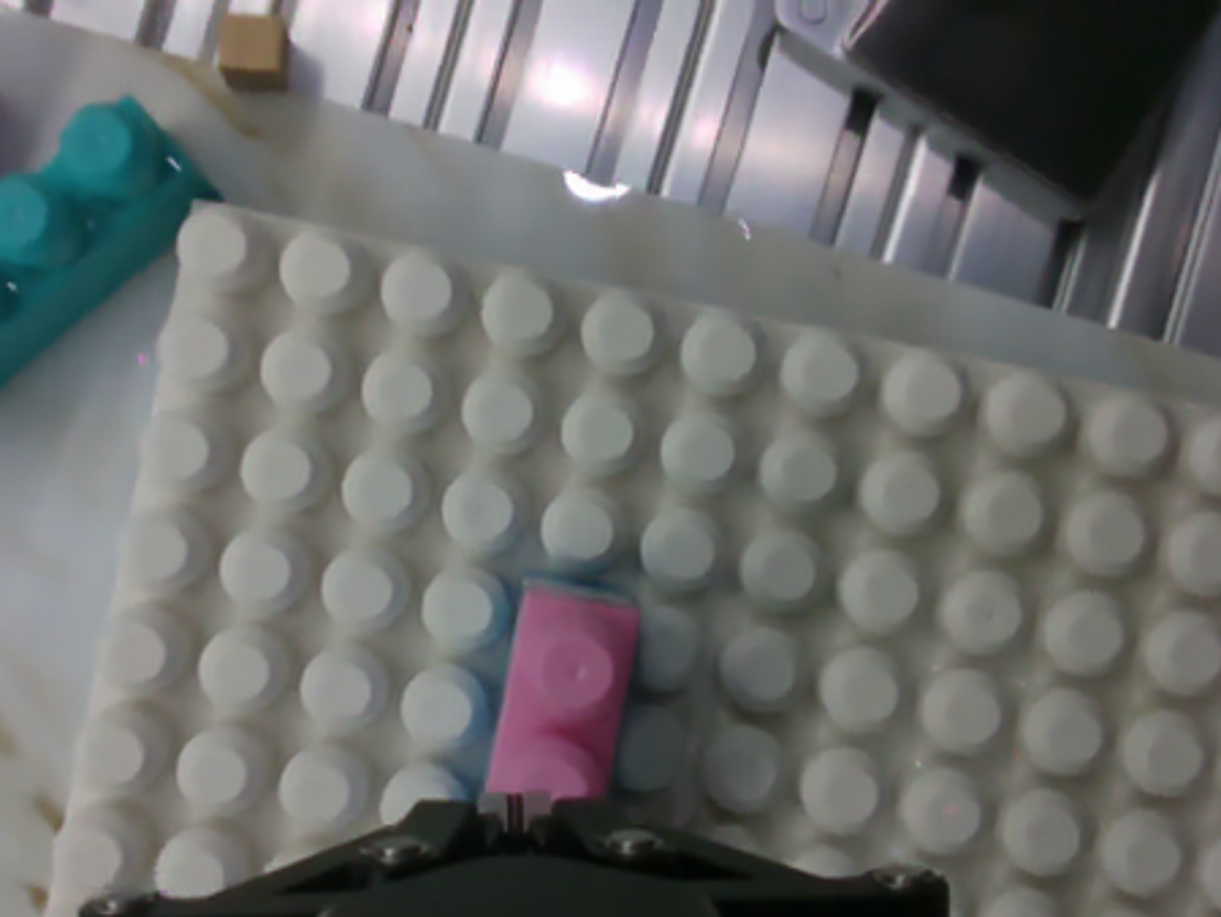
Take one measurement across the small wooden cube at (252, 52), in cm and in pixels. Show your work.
Real size: about 2.2 cm
Edges: (218, 52), (286, 52)
Apparent size = 286 - 218 = 68 px
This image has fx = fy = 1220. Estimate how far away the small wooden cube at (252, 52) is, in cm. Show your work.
Distance = focal length * real size / apparent size = 1220 * 2.2 / 68 = 39.5 cm
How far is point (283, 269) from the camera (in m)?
0.382
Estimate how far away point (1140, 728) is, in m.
0.383
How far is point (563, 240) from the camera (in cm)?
42.2
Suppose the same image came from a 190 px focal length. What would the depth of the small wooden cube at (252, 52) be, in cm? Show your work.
Distance = focal length * real size / apparent size = 190 * 2.2 / 68 = 6.1 cm
